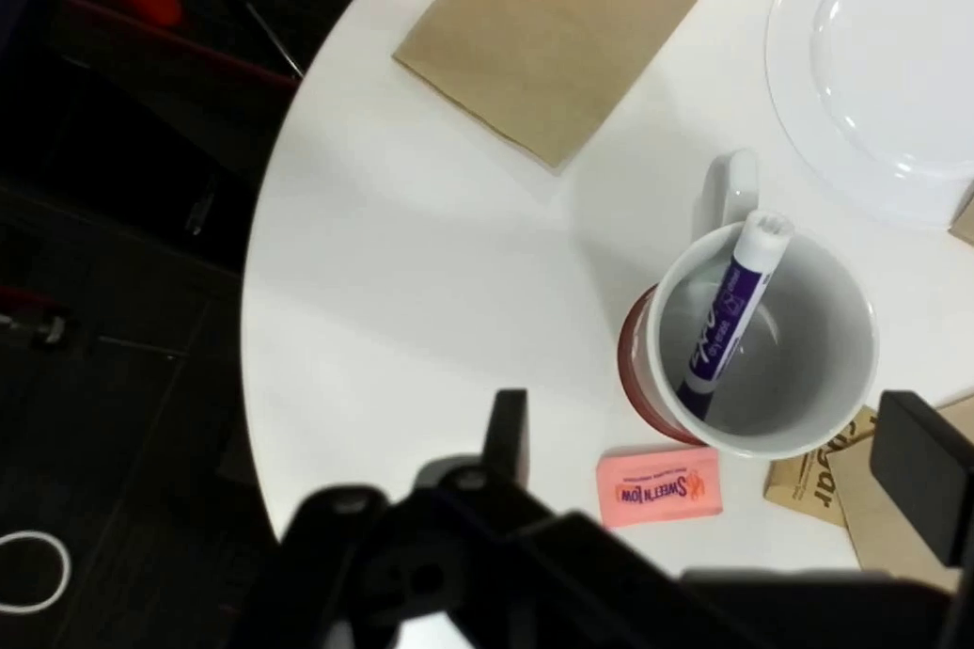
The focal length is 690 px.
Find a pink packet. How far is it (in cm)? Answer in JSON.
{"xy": [660, 487], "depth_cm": 34.9}
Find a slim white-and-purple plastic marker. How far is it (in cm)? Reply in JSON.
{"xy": [764, 238], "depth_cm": 25.6}
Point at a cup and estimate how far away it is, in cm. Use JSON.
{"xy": [793, 387], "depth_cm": 32.3}
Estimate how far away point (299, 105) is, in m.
0.355
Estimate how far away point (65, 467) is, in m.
1.041
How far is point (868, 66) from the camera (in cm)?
39.4
